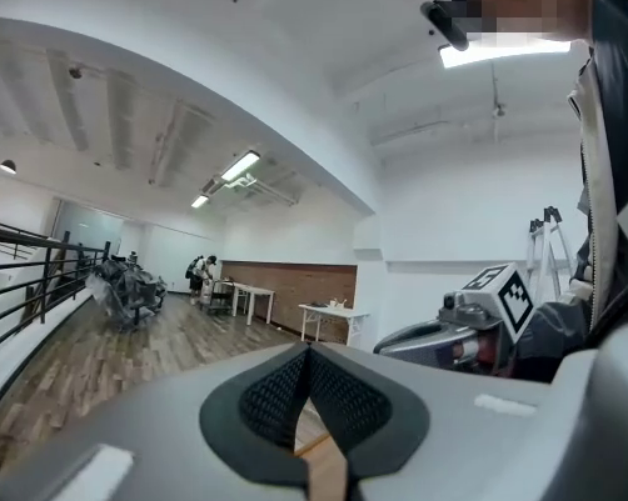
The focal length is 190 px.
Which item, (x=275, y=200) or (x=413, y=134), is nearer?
(x=413, y=134)

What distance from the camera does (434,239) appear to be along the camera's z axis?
215.8 centimetres

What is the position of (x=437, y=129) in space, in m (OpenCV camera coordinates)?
(1.603, -1.565, 1.971)

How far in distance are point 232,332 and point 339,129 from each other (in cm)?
345.7

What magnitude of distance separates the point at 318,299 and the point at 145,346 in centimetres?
269.5

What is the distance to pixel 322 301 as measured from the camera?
3272 millimetres

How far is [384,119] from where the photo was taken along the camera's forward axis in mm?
2226

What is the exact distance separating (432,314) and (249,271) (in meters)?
4.318

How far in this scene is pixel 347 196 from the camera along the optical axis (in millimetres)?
2193

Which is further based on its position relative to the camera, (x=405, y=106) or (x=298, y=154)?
(x=405, y=106)

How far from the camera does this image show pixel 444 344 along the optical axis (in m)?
0.155

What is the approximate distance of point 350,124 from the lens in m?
2.136

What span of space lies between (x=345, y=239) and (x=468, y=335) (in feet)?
9.973

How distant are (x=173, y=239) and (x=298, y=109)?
518.3 cm

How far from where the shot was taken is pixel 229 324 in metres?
3.415

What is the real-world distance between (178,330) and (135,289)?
112.8 cm

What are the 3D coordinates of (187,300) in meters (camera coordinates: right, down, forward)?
(-3.654, 1.450, 4.707)

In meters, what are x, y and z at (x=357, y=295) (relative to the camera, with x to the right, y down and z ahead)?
(0.624, 0.647, 2.651)

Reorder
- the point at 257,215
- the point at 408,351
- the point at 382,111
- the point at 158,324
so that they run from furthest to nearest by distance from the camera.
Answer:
the point at 257,215
the point at 158,324
the point at 382,111
the point at 408,351

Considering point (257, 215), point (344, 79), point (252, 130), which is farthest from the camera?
point (257, 215)

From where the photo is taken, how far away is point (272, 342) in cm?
283.0

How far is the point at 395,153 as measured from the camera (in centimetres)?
261.8
